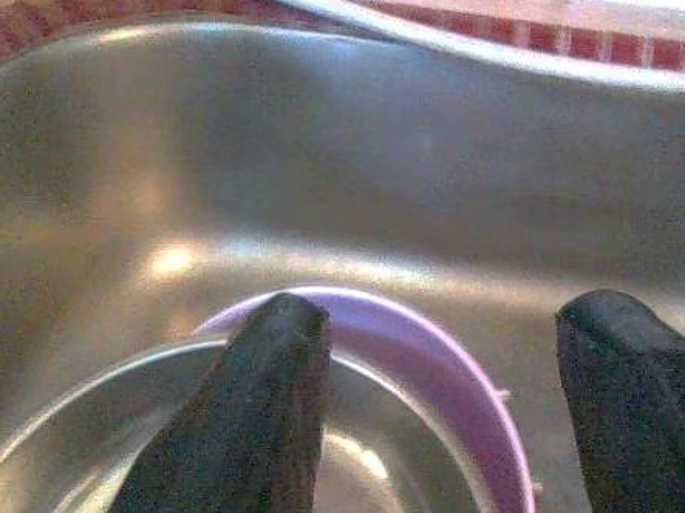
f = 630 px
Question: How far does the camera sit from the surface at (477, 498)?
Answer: Roughly 17 centimetres from the viewpoint.

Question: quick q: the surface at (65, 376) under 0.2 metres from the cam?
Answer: No.

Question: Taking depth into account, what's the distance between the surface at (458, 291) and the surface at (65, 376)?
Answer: Somewhere around 20 centimetres.

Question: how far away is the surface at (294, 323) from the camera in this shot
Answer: It's roughly 9 centimetres from the lens.

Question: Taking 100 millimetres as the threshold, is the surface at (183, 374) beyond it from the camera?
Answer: Yes.

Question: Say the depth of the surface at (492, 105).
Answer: About 29 centimetres from the camera.

